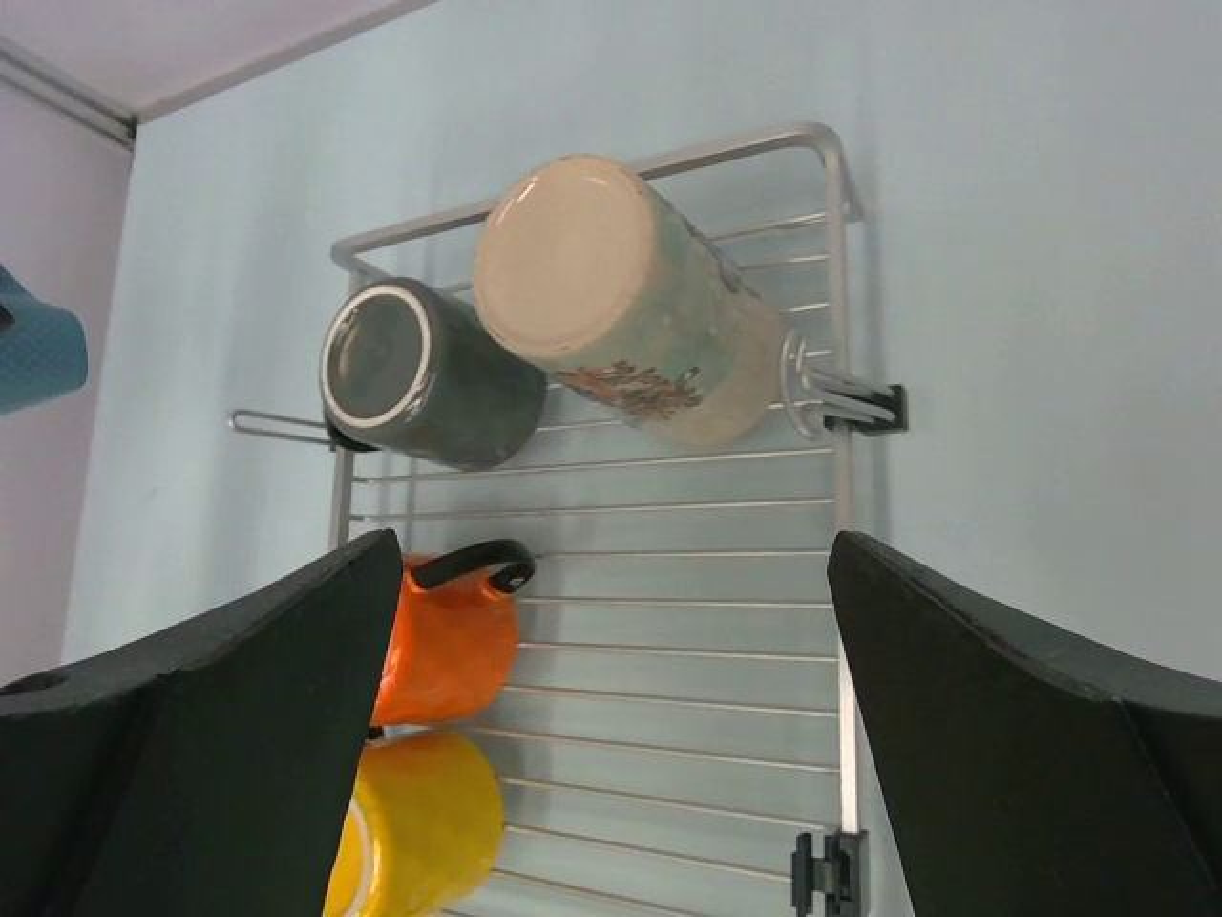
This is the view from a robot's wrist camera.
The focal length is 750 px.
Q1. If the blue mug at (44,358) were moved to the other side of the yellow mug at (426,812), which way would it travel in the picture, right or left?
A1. right

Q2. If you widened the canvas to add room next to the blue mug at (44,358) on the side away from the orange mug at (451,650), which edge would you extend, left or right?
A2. left

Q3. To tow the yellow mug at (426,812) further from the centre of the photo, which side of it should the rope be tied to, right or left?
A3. left

